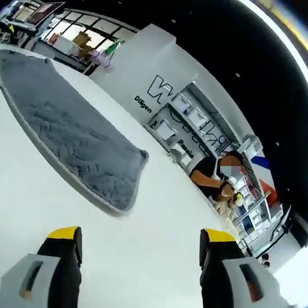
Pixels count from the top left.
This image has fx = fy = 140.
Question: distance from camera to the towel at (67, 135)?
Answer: 198 mm.

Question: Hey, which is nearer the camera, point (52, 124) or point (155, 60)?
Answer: Point (52, 124).

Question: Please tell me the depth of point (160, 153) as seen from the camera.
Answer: 830 mm.

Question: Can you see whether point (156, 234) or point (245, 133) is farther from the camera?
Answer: Point (245, 133).

